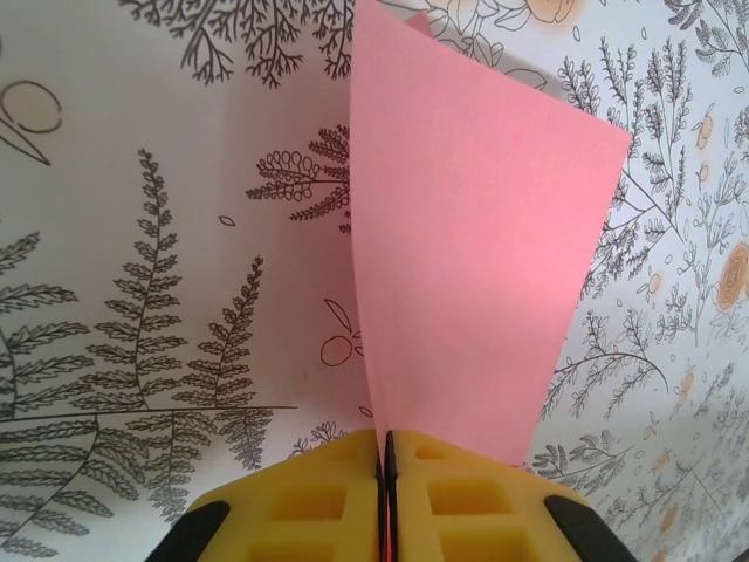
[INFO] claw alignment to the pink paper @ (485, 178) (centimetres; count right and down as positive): 2.5, -4.5
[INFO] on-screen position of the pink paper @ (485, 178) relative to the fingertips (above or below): above
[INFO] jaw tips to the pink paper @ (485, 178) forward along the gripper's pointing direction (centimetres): 4.7
